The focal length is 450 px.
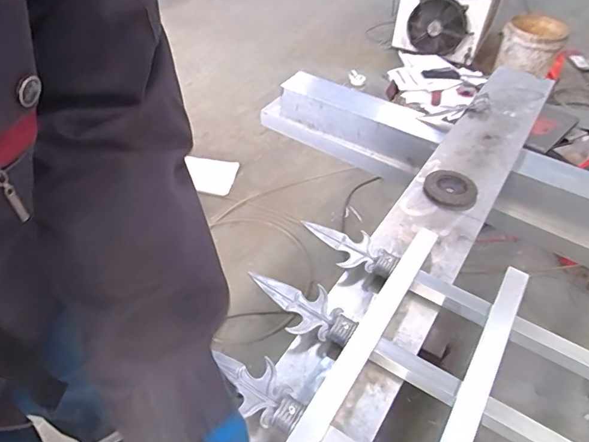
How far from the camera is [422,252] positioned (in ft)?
2.199

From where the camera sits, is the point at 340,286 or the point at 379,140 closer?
the point at 340,286

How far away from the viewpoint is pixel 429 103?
1667 mm

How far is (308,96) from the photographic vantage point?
1.112 m

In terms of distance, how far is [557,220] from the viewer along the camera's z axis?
0.936 meters

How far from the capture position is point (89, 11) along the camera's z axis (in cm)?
26.4

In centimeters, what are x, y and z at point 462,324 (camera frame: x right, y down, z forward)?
(49.8, 30.7, 132.2)

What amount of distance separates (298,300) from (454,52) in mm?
1852

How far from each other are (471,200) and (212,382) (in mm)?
622

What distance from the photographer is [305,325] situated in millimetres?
598

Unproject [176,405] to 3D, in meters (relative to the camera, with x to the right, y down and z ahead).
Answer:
(-0.078, 0.121, 0.292)

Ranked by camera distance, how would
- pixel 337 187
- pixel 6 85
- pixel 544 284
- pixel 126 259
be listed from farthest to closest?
pixel 337 187, pixel 544 284, pixel 126 259, pixel 6 85

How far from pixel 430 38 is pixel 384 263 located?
5.834 feet

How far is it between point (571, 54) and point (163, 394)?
2527mm

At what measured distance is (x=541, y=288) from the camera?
1.476 m

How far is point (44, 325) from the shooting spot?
1.537 ft

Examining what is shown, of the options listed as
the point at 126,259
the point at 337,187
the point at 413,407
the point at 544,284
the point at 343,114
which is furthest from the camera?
the point at 337,187

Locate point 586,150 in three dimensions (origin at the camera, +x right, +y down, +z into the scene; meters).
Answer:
(1.120, -0.271, 1.720)

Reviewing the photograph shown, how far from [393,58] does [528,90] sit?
1.319m

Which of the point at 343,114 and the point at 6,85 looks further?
the point at 343,114

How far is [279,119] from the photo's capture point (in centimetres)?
120.5

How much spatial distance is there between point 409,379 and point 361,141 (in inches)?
25.94

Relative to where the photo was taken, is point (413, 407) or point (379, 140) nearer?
point (379, 140)
